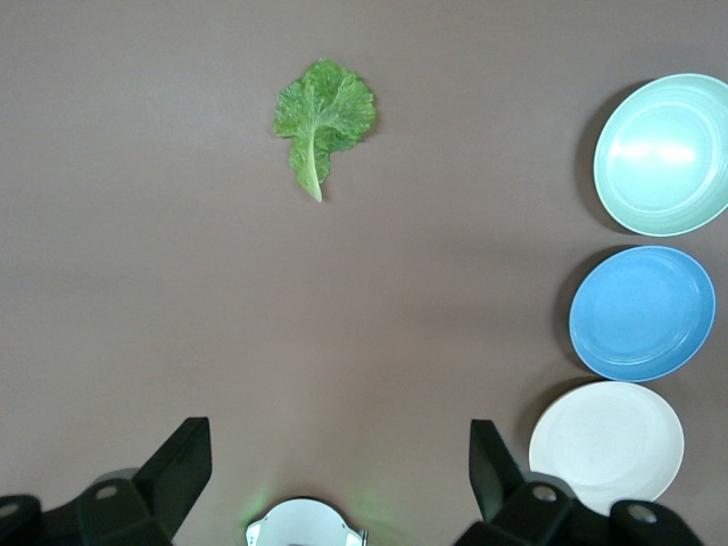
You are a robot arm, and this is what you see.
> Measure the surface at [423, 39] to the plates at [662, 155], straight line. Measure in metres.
0.342
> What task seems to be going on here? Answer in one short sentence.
The robot seems to be getting ready to pick up the leaf, perhaps to put it on a plate.
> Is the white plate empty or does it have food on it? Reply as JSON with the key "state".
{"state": "empty"}
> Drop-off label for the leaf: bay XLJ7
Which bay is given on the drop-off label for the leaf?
Bay XLJ7
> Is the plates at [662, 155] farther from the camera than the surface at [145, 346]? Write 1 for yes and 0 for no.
0
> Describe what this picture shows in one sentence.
A green leaf lies on a plain greyish-brown surface, with mint green, blue and white plates lined up on the right and dark gripper fingers at the bottom edge.
